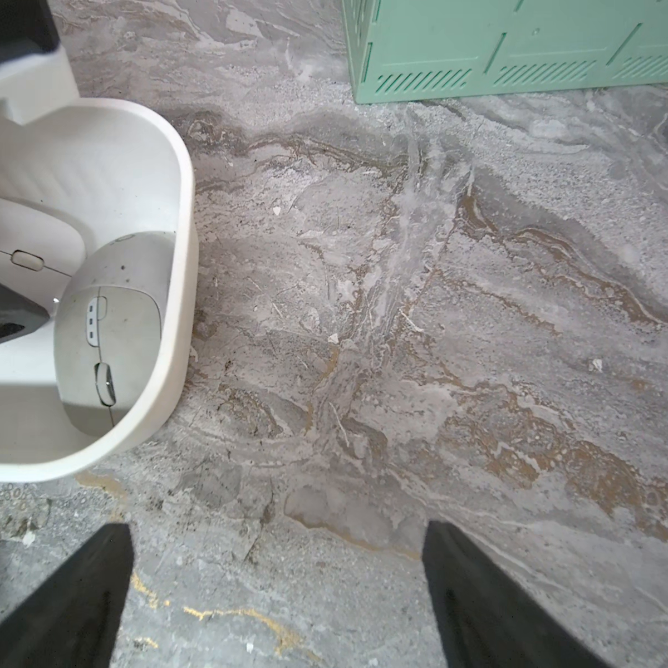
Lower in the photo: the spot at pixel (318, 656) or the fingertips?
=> the spot at pixel (318, 656)
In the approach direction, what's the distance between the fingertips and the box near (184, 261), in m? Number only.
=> 0.092
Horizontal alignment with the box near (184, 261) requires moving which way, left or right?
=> left
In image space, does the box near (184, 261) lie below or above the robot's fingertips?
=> above
